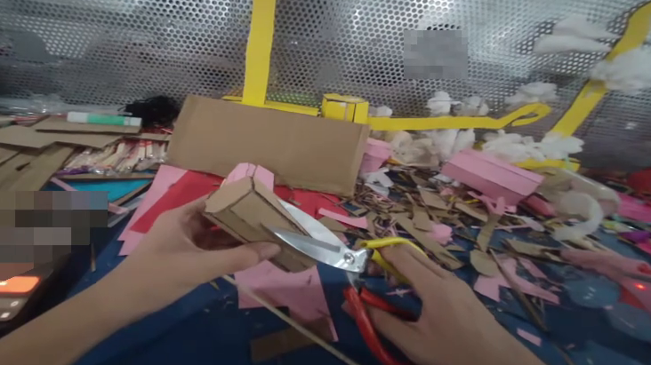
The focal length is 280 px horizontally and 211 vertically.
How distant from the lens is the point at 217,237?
0.252 m

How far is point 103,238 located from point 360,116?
439 mm

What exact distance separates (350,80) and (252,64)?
19.6cm

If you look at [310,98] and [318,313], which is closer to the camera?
[318,313]

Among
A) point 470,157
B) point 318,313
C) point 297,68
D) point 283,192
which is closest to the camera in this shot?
point 318,313

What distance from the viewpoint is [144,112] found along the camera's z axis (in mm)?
488

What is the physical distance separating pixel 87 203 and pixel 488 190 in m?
0.579

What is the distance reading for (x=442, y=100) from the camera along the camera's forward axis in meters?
0.524

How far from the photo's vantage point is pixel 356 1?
0.410 metres

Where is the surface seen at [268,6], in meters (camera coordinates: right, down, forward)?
(-0.080, -0.338, 0.349)

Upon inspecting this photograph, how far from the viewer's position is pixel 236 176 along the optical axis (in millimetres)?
386

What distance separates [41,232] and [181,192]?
0.521 ft

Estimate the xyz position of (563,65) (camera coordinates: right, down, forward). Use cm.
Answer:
(44.8, -30.1, 56.5)

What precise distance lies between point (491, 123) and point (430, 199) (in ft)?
0.867

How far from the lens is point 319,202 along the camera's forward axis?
0.438m

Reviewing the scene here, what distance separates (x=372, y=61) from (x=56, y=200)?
0.543 meters

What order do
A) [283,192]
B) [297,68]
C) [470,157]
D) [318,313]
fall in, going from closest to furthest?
[318,313] → [283,192] → [297,68] → [470,157]

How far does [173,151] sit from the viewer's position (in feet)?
1.367

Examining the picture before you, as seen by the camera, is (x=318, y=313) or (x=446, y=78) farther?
(x=446, y=78)

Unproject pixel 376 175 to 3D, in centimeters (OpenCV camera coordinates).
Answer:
(8.8, -2.1, 53.1)

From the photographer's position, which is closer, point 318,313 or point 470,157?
point 318,313

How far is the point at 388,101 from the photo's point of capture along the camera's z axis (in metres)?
0.557

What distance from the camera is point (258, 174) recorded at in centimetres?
40.3
